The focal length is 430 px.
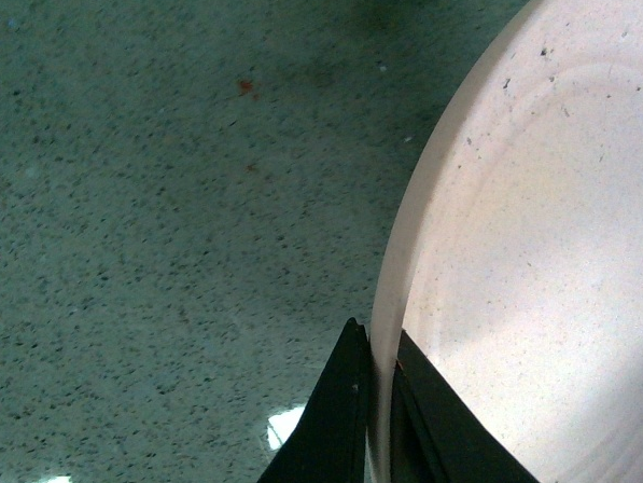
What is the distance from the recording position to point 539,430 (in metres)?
0.134

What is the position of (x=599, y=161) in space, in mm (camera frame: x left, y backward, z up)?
(-84, -128, 24)

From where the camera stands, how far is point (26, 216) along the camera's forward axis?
0.199 meters

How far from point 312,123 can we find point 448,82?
98 mm

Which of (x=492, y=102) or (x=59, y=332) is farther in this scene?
(x=59, y=332)

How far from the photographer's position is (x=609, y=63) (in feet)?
0.394

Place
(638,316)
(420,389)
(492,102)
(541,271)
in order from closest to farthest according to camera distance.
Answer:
(420,389), (492,102), (541,271), (638,316)

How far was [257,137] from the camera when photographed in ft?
0.766

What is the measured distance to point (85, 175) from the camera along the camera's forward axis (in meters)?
0.207

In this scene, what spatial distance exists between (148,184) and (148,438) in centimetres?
12.8

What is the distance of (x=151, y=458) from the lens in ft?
0.713

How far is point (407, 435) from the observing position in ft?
0.256

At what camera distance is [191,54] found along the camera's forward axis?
22.2cm

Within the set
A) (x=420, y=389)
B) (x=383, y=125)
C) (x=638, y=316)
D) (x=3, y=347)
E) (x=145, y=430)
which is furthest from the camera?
(x=383, y=125)

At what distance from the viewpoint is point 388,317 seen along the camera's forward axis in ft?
0.262

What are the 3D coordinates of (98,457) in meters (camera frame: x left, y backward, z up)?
(0.109, -0.209, -0.106)

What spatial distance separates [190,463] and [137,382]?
2.05 inches

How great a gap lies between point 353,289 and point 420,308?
0.143 metres

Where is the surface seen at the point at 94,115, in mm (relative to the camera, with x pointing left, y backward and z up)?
(109, -208, 60)

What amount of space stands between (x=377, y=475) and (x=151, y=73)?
0.209 m

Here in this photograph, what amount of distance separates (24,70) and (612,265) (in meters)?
0.254

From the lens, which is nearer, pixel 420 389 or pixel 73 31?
pixel 420 389

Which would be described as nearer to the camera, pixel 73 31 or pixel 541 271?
pixel 541 271
